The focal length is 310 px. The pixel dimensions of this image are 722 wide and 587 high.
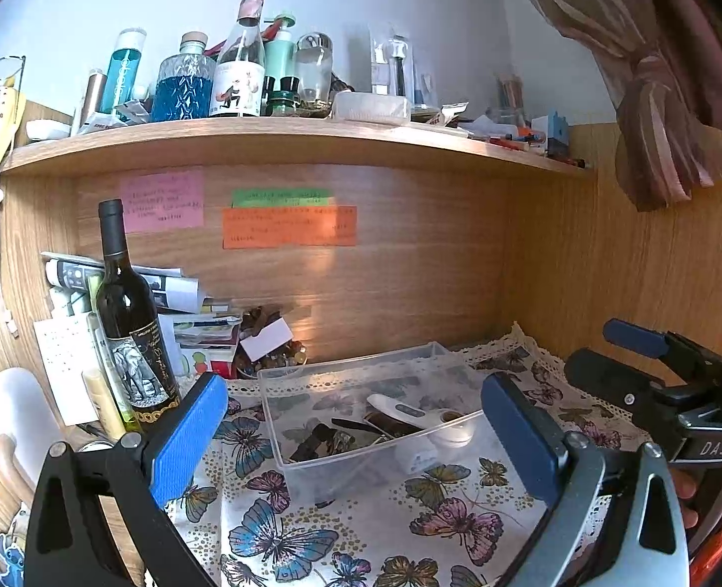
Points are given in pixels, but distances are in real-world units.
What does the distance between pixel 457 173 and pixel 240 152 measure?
1.220 ft

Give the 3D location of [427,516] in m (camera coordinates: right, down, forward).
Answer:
(0.065, 0.213, 0.232)

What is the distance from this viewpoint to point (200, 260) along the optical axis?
41.4cm

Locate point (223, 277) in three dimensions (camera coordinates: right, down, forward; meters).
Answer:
(-0.208, -0.023, 0.434)

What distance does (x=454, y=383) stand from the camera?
0.46 metres

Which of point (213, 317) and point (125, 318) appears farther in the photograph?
point (213, 317)

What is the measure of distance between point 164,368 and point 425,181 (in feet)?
1.54

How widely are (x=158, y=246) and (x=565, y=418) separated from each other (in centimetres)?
63.0

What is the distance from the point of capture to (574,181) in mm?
381

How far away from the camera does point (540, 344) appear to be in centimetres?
48.5

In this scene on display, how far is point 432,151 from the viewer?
0.28 meters

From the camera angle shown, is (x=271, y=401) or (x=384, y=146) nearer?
(x=384, y=146)

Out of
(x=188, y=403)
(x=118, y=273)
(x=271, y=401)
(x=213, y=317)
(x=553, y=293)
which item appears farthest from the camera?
(x=553, y=293)

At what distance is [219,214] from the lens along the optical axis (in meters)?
0.40

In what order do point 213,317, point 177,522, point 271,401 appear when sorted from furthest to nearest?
point 271,401, point 213,317, point 177,522

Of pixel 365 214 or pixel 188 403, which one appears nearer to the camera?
pixel 188 403

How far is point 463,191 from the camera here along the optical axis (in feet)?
1.68

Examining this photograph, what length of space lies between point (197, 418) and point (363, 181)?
434 mm

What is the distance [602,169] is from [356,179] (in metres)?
0.39

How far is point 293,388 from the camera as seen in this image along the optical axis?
15.97 inches

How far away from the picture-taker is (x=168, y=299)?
308 millimetres

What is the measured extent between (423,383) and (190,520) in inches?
14.76

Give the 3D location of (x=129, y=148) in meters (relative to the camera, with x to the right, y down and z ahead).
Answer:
(-0.207, -0.129, 0.194)
